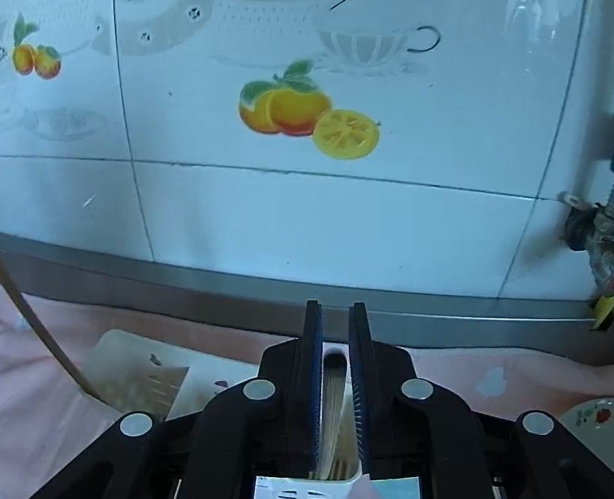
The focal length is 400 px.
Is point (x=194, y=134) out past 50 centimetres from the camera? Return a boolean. false
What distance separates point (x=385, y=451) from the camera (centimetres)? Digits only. 6.8
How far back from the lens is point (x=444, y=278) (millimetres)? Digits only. 334
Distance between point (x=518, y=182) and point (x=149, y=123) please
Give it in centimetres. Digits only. 28.9
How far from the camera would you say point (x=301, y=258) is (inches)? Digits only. 13.5
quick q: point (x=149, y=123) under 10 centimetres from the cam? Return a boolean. false
